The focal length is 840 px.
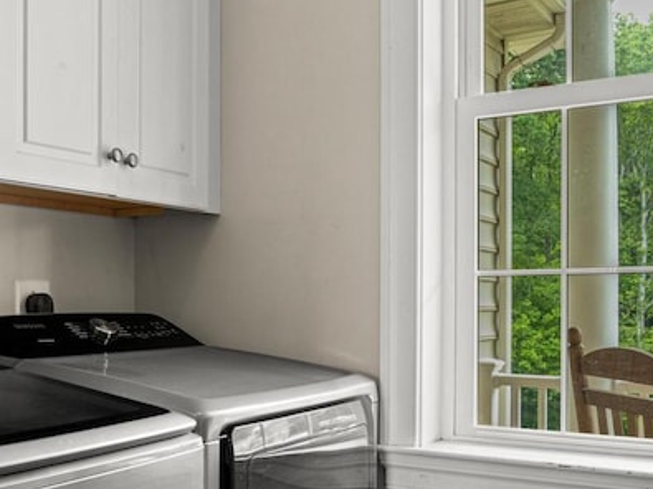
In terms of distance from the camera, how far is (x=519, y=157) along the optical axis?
2.05 metres

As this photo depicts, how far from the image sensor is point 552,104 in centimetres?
199

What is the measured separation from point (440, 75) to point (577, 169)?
0.39m

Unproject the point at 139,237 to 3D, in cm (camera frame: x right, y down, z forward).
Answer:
(-52, -2, 233)

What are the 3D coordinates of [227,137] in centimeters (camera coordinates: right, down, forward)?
(-26, -28, 221)

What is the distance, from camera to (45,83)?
5.50 feet

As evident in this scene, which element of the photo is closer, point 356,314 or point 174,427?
point 174,427

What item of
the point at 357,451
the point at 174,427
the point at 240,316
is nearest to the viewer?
the point at 174,427

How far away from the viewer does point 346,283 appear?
79.7 inches

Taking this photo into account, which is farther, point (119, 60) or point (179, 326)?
point (179, 326)

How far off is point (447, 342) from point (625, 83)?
0.70 meters

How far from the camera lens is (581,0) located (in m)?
2.02

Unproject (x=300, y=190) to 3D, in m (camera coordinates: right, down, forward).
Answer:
(-0.07, -0.13, 2.10)

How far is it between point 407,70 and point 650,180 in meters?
0.58

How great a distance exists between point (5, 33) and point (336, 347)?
101 centimetres

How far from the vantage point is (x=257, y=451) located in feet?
4.85

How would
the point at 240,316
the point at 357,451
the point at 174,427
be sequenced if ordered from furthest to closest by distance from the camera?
1. the point at 240,316
2. the point at 357,451
3. the point at 174,427

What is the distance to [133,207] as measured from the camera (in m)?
2.18

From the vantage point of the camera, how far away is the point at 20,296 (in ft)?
6.43

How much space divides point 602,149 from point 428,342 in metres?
0.58

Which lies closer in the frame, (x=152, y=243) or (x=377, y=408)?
(x=377, y=408)

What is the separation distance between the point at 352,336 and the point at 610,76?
32.3 inches

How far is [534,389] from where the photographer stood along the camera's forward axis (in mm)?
2019
